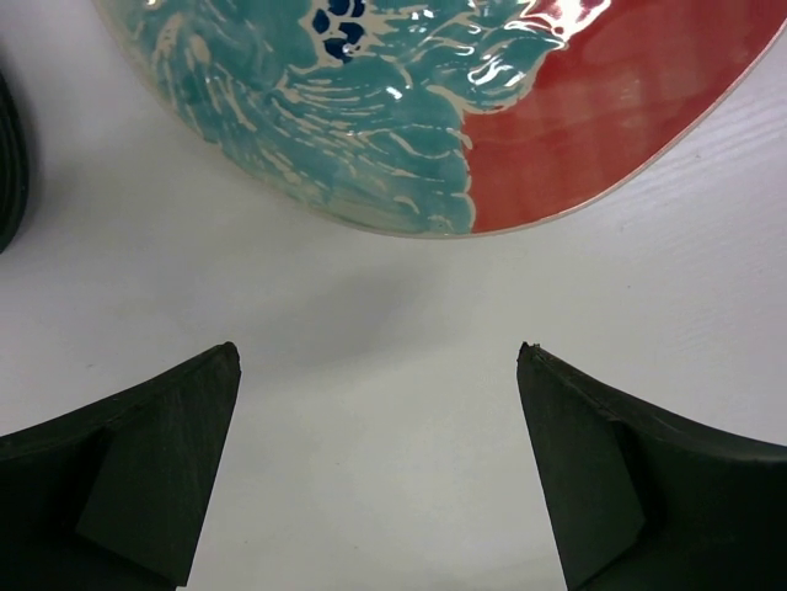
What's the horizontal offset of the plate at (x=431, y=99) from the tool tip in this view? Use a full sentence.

The side offset from the fingertips to the plate at (x=431, y=99) works out to 1.9 centimeters right.

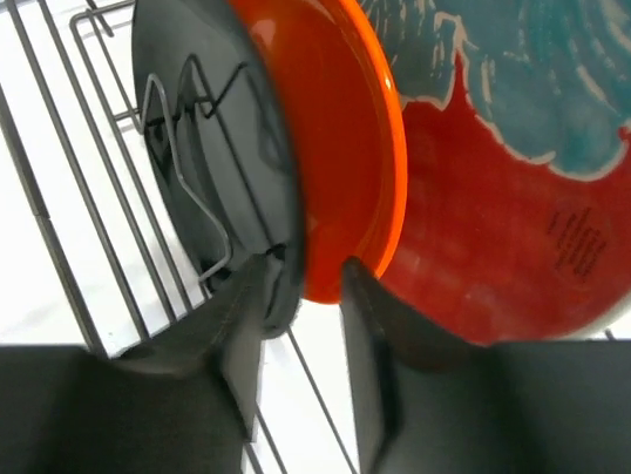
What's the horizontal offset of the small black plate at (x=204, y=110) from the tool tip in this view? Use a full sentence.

The side offset from the fingertips to the small black plate at (x=204, y=110) works out to 3.6 centimeters left.

